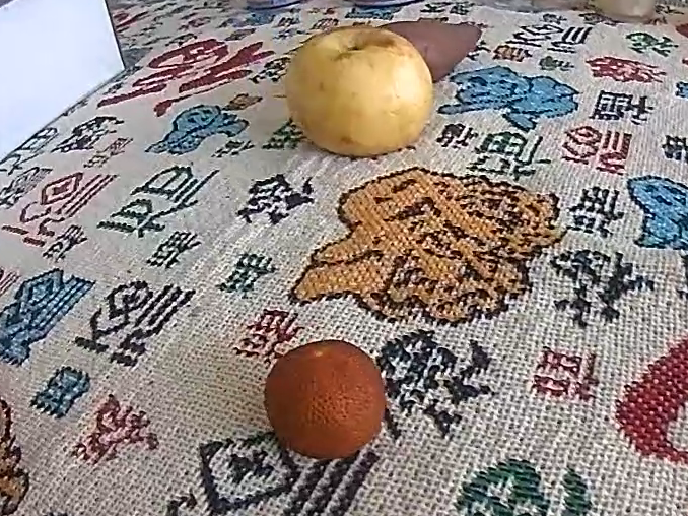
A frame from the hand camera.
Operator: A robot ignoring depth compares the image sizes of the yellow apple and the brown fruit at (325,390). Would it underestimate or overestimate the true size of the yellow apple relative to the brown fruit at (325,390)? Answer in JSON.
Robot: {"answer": "underestimate"}
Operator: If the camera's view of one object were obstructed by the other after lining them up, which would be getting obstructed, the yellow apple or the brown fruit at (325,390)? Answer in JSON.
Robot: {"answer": "the yellow apple"}
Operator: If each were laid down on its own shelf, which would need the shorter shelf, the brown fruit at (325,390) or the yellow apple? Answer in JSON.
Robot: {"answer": "the brown fruit"}
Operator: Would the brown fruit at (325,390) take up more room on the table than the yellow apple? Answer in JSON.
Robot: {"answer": "no"}
